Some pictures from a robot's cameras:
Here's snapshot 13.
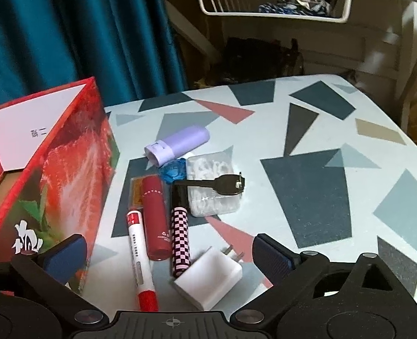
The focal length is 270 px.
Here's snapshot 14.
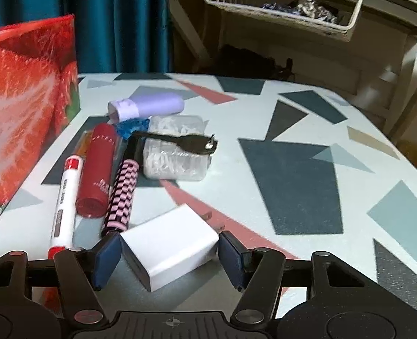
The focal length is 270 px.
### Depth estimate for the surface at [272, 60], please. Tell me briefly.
It's about 93.5 centimetres away.

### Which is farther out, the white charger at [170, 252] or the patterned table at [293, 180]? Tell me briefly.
Farther: the patterned table

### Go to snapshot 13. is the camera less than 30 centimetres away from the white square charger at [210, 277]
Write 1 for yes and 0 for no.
1

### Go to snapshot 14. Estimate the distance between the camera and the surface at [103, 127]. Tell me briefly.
Around 25.0 centimetres.

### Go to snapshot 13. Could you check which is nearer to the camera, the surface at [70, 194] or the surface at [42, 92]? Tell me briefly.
The surface at [70, 194], it seems.

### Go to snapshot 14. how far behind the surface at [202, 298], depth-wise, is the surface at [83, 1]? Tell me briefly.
30.1 centimetres.

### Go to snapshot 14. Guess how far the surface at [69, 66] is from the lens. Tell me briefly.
28.6 centimetres or so.

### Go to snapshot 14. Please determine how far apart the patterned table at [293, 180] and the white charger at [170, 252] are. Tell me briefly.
I get 16.6 centimetres.

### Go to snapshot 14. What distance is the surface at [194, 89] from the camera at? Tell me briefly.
I'd say 45.2 centimetres.

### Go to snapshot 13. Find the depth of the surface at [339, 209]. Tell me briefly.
It's roughly 28.6 centimetres from the lens.

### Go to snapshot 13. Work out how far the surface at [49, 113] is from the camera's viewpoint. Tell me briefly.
35.1 centimetres or so.

